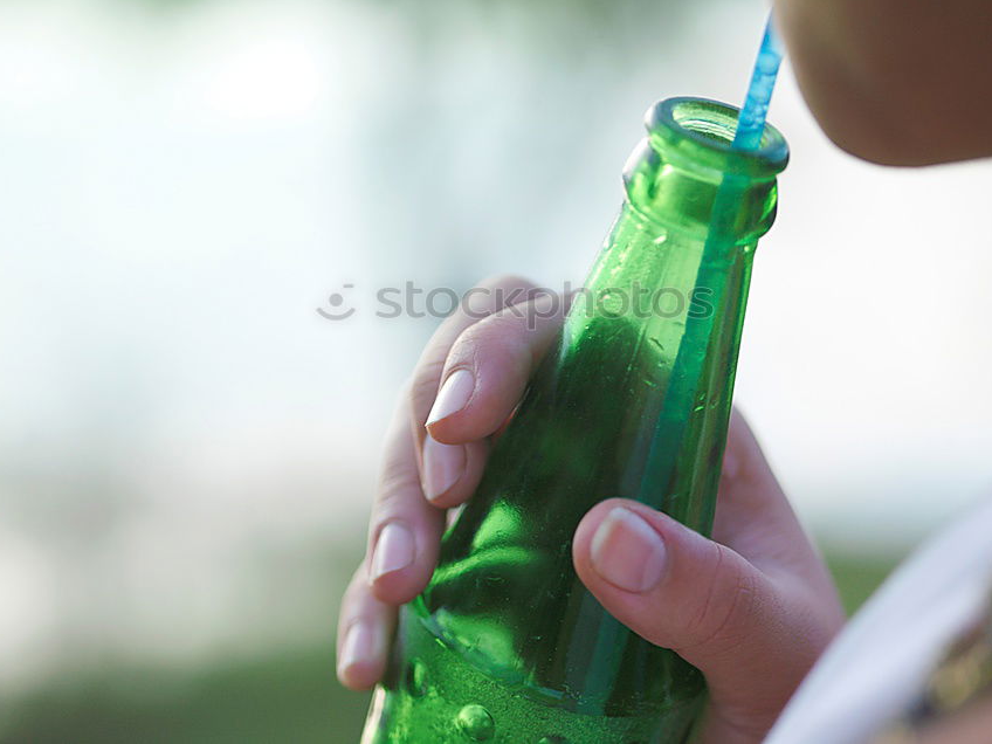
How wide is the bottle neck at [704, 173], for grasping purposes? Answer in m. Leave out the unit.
0.027
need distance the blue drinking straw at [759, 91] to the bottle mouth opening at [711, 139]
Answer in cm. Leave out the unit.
1.4
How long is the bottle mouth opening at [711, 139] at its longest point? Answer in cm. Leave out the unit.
2.6
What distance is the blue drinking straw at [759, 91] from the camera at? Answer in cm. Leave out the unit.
33.6
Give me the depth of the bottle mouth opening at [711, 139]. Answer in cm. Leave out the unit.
34.5
